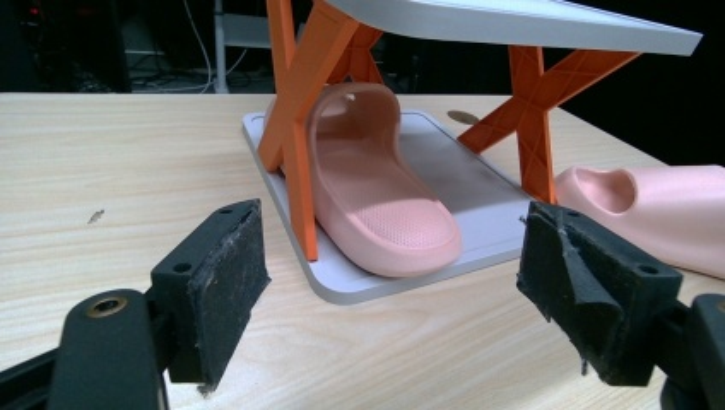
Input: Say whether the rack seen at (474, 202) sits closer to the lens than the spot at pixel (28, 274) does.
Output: No.
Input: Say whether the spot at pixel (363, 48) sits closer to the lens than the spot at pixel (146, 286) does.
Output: No.
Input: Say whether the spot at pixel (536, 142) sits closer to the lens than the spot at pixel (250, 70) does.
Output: Yes.
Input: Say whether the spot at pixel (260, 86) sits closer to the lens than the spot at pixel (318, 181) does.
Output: No.
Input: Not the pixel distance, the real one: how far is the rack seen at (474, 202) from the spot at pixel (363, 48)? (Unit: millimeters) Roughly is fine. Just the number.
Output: 213
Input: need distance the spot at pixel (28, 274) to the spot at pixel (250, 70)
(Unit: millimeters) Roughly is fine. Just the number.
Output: 2179
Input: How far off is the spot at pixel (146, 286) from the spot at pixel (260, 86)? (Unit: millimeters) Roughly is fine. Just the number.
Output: 2058
